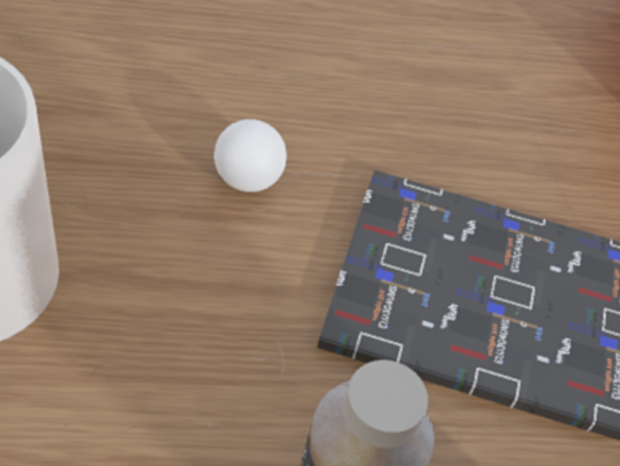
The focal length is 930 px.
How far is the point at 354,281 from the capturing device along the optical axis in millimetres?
487

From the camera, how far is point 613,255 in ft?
1.710

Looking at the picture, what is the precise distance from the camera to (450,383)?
1.510ft

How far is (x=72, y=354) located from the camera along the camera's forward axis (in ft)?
1.474

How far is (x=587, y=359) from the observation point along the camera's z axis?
1.556ft

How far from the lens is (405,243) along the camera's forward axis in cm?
50.7

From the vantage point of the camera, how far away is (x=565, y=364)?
0.471 metres

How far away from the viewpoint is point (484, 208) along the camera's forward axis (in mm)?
531
